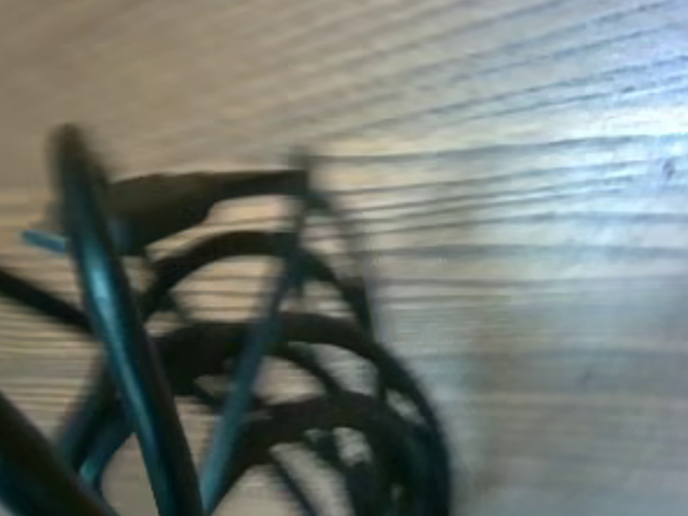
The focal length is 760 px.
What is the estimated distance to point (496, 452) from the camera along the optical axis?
0.244 m

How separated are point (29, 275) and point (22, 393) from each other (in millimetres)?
53

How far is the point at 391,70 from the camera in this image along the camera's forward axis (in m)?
0.257

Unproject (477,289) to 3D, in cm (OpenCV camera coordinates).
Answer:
(4.0, 1.0, 24.7)

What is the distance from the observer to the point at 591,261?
0.773 feet

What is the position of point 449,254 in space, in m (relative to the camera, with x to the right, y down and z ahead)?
(0.032, -0.001, 0.250)

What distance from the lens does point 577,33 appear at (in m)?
0.238

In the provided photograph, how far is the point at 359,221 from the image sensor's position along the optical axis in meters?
0.260

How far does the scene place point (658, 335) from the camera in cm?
23.0

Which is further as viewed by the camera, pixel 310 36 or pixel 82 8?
pixel 82 8

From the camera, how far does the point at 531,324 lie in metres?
0.241

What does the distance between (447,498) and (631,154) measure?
0.386 feet

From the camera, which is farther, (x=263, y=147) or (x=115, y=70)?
(x=115, y=70)

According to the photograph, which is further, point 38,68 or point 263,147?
point 38,68

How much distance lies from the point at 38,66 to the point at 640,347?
0.823 ft

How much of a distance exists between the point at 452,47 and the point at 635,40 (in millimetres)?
51

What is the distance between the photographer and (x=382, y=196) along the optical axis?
257 millimetres

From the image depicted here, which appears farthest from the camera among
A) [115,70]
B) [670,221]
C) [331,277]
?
[115,70]

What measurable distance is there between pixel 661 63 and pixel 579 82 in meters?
0.021

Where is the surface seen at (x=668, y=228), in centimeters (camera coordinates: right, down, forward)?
(8.8, -0.7, 22.9)

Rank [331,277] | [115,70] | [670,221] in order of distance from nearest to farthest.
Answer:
1. [670,221]
2. [331,277]
3. [115,70]

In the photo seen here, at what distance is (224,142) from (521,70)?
0.103 metres

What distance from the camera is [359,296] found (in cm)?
25.9
